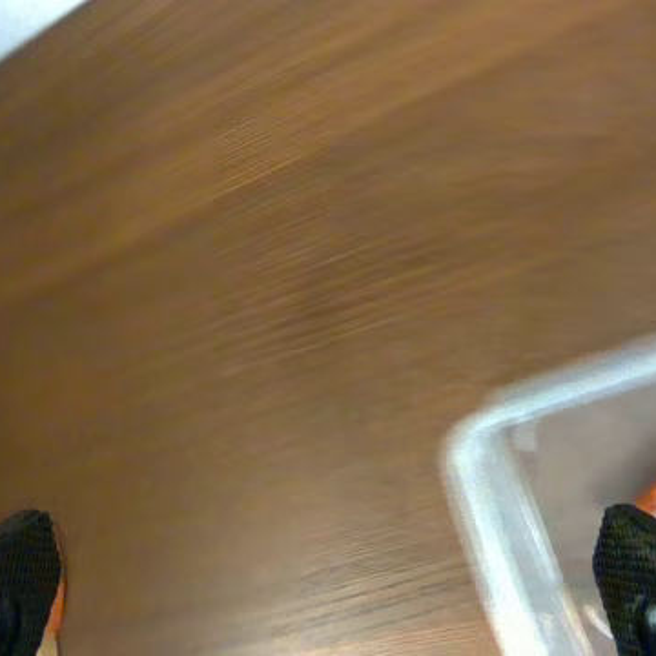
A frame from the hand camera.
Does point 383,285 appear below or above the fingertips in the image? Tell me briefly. In the image, point 383,285 is above the fingertips.
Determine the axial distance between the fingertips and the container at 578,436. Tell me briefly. Approx. 18.0 cm.
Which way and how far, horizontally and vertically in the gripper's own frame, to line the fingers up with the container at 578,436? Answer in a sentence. It's 12.9 cm right and 11.2 cm down in the gripper's frame.
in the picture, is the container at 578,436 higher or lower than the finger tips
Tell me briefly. In the picture, the container at 578,436 appears higher than the finger tips.
